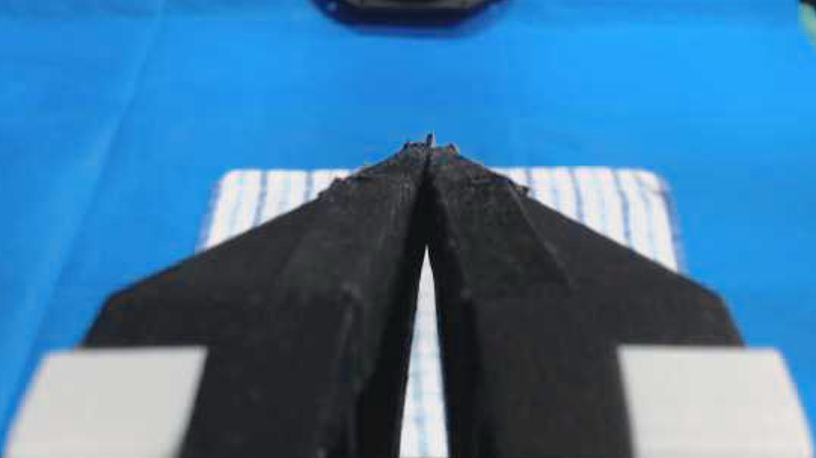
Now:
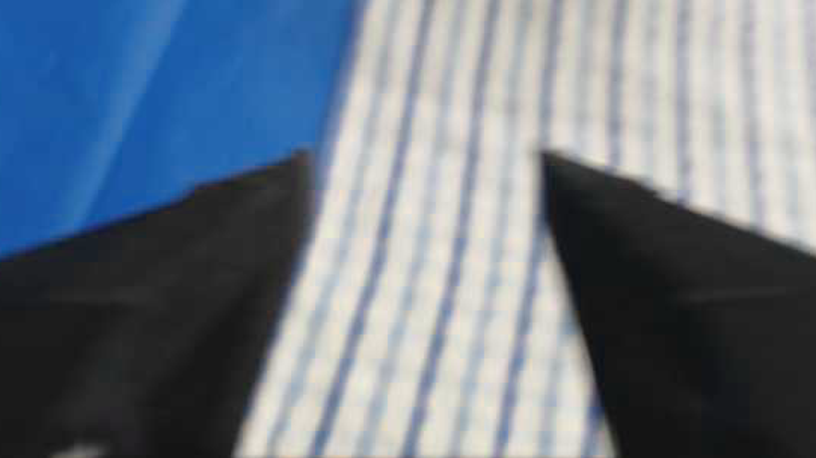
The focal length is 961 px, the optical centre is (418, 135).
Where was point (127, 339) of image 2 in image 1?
on the gripper
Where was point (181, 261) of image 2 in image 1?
on the gripper
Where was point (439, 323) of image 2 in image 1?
out of view
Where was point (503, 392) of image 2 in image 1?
out of view
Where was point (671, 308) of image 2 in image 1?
on the gripper
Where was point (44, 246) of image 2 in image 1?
on the gripper
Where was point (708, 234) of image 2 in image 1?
on the gripper
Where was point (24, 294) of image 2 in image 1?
on the gripper
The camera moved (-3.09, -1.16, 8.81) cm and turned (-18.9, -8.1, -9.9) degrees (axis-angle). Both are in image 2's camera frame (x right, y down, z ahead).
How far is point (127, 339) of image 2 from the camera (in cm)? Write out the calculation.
Match in image 1: it moves with the camera, so can't triangulate
Depth ≈ 10.9 cm
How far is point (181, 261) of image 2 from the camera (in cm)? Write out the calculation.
Match in image 1: it moves with the camera, so can't triangulate
Depth ≈ 12.2 cm
